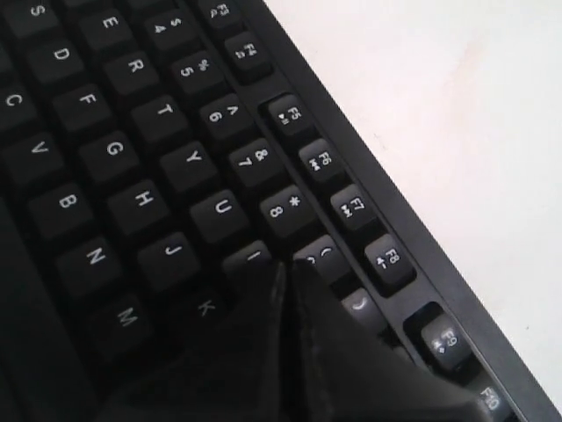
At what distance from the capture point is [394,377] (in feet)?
0.200

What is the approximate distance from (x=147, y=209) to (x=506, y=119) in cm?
15.9

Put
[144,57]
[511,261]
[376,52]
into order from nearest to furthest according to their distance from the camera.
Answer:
1. [144,57]
2. [511,261]
3. [376,52]

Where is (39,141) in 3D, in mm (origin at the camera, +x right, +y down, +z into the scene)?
(-73, -15, 132)

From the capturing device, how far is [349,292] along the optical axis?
13.1 centimetres

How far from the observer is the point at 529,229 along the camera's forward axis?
177 millimetres

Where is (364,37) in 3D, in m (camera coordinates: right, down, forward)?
(0.038, -0.070, 0.197)

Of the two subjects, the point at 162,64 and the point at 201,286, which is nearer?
the point at 201,286

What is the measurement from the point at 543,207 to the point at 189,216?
14.6 centimetres

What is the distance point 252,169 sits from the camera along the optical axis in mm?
139

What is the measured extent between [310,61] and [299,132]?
0.182 ft

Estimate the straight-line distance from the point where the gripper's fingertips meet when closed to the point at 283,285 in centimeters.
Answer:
2.4

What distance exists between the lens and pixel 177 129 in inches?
5.51

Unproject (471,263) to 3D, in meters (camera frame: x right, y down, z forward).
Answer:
(0.073, 0.027, 0.168)

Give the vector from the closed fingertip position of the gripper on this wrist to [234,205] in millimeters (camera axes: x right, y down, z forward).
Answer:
(-16, -30, 14)

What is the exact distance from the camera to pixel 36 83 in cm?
13.9

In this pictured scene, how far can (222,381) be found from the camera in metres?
0.059

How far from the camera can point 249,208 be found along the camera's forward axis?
0.446 feet

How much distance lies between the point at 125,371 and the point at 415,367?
0.082m

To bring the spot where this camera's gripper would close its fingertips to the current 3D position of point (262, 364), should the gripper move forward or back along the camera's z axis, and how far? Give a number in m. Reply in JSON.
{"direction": "back", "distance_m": 0.055}

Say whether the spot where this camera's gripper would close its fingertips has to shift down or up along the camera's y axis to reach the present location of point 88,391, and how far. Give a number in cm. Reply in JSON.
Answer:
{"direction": "down", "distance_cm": 1.8}

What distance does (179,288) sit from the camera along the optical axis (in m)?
0.124

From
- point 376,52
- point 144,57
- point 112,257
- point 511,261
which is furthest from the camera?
point 376,52

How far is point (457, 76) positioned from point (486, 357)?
124 millimetres

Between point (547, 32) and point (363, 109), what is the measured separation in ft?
0.371

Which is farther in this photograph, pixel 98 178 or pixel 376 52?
pixel 376 52

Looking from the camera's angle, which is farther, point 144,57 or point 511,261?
point 511,261
